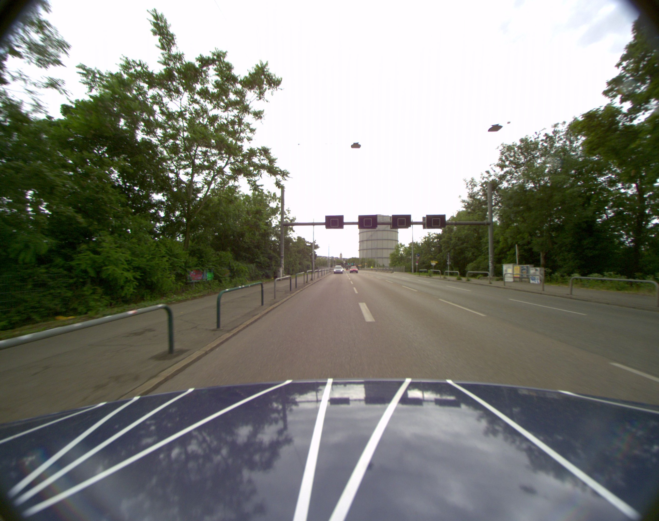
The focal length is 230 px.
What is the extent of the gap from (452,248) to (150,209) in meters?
40.5

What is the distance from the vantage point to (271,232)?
73.0 ft

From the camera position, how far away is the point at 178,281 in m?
11.6

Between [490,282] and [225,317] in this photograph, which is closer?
[225,317]

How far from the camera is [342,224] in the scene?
72.2 ft

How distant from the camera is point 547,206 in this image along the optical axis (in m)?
18.0

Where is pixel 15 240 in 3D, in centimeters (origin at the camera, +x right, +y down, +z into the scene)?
(-795, -58, 583)

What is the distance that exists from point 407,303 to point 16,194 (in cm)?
1147

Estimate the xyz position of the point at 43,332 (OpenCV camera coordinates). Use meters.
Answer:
(-6.88, 1.65, 5.54)

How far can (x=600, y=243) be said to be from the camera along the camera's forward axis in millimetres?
22509

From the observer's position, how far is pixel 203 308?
8.32 metres

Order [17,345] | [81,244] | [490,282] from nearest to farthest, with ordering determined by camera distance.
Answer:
[17,345] → [81,244] → [490,282]

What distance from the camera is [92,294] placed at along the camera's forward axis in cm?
727

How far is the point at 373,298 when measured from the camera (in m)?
11.1

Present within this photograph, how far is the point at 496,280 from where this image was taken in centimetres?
2054

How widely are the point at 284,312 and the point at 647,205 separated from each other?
36309mm

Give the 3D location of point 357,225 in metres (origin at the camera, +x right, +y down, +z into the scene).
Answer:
(2.59, -3.68, 22.38)

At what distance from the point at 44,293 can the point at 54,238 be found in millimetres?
1752

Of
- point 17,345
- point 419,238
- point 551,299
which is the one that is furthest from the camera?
point 419,238

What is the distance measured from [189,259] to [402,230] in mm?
17925

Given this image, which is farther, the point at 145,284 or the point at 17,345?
the point at 145,284

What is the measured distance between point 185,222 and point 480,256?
40148 millimetres
